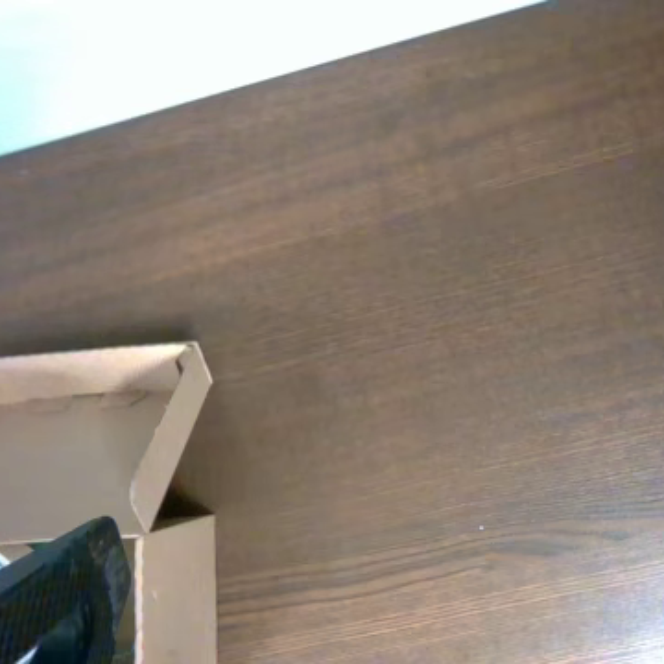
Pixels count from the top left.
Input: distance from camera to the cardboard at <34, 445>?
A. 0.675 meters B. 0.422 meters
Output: B
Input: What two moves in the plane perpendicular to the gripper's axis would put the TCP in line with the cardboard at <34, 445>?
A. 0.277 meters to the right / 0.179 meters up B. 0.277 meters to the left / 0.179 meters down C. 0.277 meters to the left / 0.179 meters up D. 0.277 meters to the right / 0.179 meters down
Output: B
